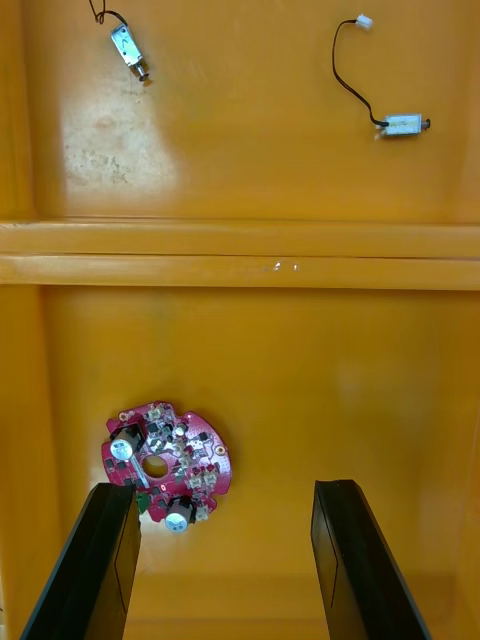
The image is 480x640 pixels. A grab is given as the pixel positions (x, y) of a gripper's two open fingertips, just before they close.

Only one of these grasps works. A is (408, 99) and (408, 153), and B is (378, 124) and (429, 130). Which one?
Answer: A

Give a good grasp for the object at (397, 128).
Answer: [[403, 154], [404, 99]]

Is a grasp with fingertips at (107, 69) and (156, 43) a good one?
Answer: Yes

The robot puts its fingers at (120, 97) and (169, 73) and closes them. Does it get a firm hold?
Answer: No

